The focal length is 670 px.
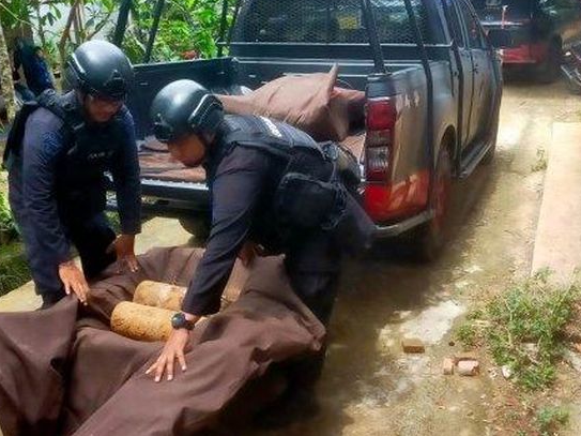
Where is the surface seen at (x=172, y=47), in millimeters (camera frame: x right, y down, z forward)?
(-1389, -2007, 7865)

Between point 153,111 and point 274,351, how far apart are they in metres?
1.07

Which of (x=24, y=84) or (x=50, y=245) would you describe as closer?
(x=50, y=245)

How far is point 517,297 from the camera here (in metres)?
4.04

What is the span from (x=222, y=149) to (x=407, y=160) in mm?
1663

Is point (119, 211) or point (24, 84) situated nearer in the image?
point (119, 211)

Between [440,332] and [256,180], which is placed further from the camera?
[440,332]

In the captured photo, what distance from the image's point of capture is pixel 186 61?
5.16 m

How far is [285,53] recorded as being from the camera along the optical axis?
17.5 ft

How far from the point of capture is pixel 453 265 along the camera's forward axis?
483cm

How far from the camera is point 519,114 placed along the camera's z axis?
30.2 ft

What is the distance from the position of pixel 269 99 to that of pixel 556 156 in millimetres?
3442

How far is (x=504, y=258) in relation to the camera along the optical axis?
4.91 meters

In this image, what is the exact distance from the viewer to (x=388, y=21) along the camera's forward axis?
5153mm

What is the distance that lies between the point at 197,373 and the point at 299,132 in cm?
124

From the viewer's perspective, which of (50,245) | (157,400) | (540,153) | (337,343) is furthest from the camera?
(540,153)

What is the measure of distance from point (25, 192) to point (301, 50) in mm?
2901

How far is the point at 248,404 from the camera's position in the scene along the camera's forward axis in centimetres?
304

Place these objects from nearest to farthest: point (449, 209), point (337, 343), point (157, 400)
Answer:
point (157, 400), point (337, 343), point (449, 209)

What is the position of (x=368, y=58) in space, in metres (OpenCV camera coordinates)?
(0.59, -1.20, 5.08)

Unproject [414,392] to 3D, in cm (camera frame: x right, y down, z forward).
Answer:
(62, 88, 343)

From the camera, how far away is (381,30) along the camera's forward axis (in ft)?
16.9

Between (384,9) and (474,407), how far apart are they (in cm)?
313
